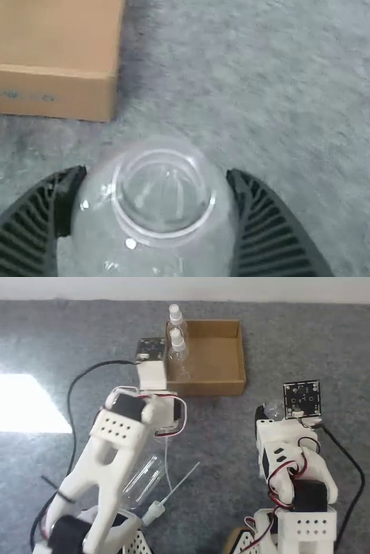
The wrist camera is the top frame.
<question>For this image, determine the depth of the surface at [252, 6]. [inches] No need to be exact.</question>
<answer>Around 14 inches.</answer>
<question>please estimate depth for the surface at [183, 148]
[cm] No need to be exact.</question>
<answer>Around 12 centimeters.</answer>
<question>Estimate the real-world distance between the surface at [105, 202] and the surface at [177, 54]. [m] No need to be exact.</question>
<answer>Around 0.23 meters.</answer>
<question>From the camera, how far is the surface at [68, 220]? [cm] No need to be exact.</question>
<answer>Around 12 centimeters.</answer>
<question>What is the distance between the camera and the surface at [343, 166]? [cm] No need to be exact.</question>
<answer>Around 30 centimeters.</answer>
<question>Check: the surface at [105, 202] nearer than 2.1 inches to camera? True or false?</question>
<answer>False.</answer>
